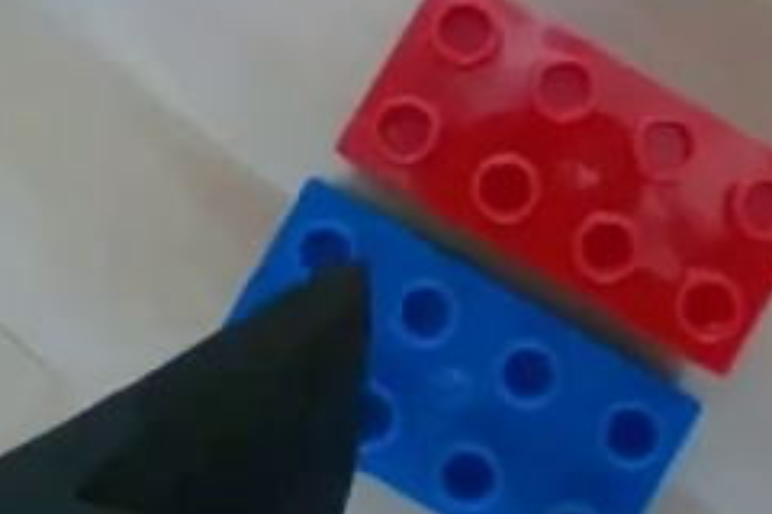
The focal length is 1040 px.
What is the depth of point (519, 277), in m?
0.153
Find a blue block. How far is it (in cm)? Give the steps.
Position in the image: (503, 412)
Opposite edges: (254, 268), (650, 502)
Size in the image = √((650 - 254)² + (502 - 268)²) = 460 px
True size ≈ 6.3 cm
Distance from the camera = focal length × true size / size in the image = 1040 × 6.3 / 460 = 14.2 cm
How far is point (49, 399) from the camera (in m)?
0.163
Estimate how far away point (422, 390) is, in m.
0.142
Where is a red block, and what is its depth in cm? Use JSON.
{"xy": [583, 203], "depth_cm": 14.4}
